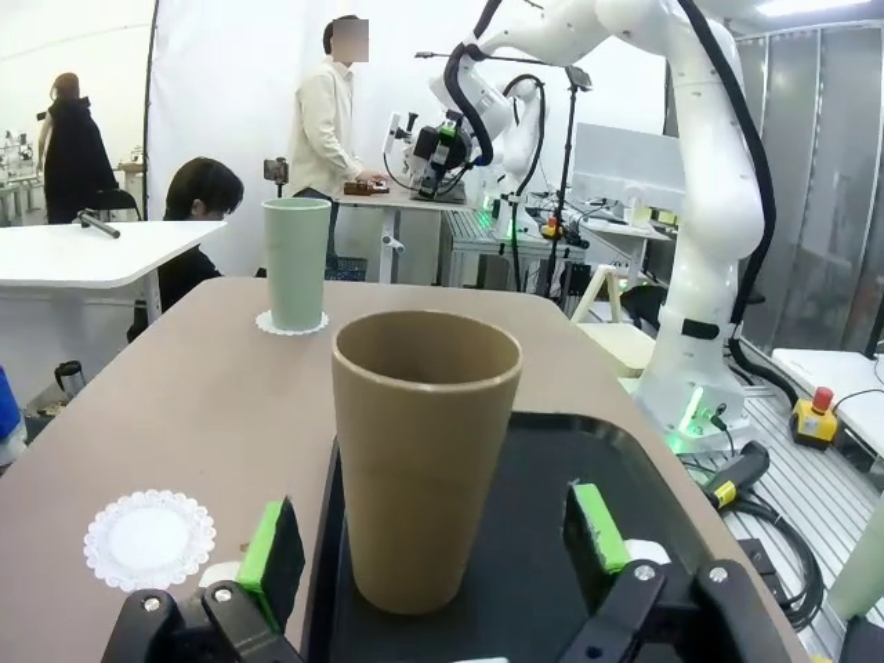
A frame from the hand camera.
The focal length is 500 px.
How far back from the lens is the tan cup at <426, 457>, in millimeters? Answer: Close to 201 millimeters.
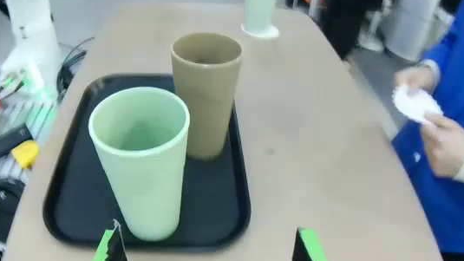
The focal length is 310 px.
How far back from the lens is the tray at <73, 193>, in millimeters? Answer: Close to 392 millimeters.
